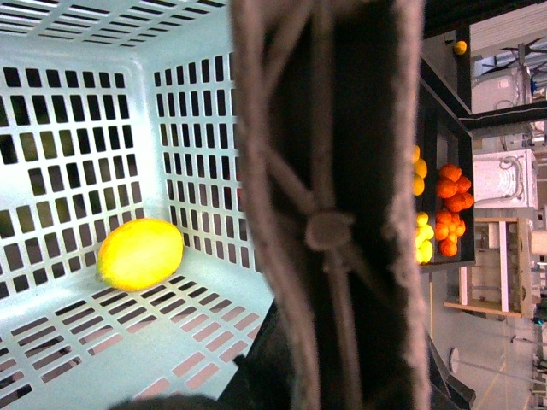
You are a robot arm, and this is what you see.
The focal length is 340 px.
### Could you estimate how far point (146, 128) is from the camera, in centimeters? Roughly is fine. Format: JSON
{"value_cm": 32}

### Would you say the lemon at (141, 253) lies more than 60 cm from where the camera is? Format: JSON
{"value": false}

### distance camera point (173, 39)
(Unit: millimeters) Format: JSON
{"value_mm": 268}

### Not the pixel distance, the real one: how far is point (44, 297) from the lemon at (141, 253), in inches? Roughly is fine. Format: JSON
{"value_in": 3}

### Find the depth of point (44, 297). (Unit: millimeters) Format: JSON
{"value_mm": 280}

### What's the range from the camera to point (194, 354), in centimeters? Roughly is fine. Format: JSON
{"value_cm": 24}

